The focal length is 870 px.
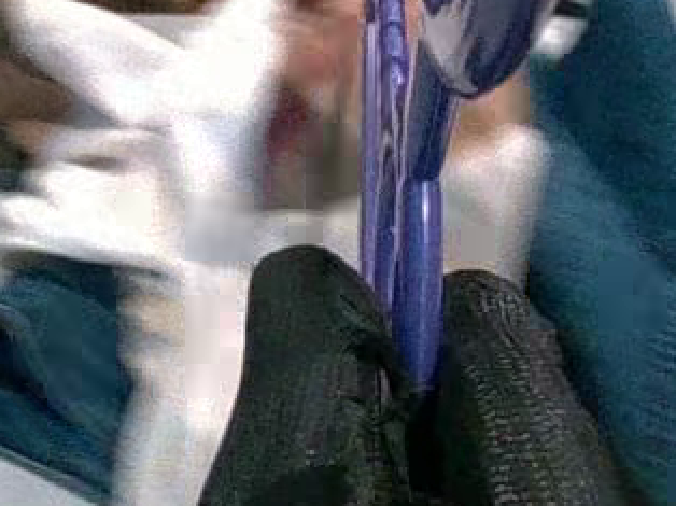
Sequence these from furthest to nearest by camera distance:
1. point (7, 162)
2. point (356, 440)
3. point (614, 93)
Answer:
point (7, 162) → point (614, 93) → point (356, 440)

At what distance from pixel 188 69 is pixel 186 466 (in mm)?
155

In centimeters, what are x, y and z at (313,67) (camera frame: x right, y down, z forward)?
(-0.8, -6.1, 28.4)

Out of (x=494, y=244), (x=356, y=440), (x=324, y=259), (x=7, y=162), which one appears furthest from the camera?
(x=7, y=162)

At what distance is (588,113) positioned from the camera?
1.070 ft

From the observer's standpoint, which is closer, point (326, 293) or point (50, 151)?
point (326, 293)

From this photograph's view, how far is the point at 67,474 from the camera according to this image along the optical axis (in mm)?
270

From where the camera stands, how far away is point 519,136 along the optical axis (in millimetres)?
253

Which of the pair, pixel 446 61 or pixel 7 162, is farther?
pixel 7 162

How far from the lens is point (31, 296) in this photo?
27.6 cm

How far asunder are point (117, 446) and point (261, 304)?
204 millimetres

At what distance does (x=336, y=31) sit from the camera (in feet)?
0.949

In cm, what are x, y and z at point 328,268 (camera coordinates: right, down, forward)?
(-0.1, 0.1, 8.5)

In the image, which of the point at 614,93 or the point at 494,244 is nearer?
the point at 494,244

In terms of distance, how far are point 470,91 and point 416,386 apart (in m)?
0.027

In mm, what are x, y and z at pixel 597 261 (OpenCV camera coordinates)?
(75, 3, 255)

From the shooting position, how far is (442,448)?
70mm

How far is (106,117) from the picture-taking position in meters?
0.364

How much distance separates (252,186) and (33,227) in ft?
0.244

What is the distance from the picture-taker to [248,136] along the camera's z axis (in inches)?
11.33

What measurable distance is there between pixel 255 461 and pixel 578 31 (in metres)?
0.328

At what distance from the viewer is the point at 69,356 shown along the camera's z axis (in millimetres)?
273
